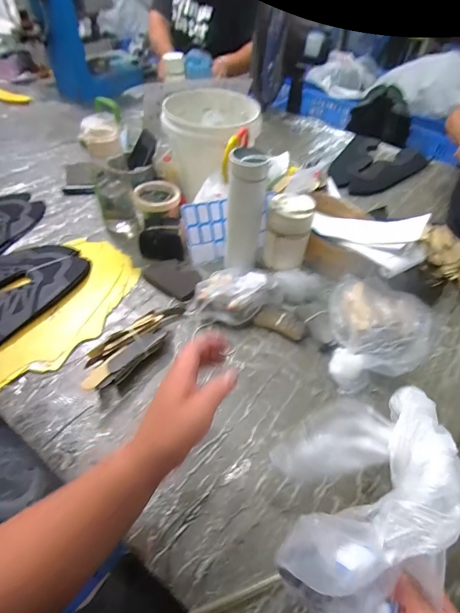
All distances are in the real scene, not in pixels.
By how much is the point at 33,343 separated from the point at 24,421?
13.0 centimetres

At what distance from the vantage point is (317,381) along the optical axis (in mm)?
532

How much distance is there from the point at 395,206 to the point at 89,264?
0.74 meters

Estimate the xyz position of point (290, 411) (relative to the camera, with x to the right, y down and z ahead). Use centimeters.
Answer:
(9.0, 15.6, 49.7)

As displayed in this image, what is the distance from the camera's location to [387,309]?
555 millimetres

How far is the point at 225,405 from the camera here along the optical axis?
50.3 cm

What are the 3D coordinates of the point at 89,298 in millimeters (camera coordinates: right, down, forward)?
(-243, -14, 617)

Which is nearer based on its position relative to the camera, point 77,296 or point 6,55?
point 77,296

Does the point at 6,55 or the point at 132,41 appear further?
the point at 132,41

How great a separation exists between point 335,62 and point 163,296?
2208mm

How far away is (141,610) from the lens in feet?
1.29

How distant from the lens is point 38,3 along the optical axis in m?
1.04

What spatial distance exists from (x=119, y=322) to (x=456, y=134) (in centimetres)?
113.7

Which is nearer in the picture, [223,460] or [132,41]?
[223,460]

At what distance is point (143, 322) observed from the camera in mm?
545

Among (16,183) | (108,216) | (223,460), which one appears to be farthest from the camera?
(16,183)

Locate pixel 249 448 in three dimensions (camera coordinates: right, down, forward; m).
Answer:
(0.028, 0.193, 0.461)

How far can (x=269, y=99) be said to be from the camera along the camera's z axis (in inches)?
45.05

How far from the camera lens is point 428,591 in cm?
24.8

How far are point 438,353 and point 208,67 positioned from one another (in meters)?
0.83

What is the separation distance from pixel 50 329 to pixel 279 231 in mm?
412

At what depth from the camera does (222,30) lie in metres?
1.28

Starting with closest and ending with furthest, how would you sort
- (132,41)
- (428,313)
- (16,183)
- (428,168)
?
(428,313)
(16,183)
(428,168)
(132,41)
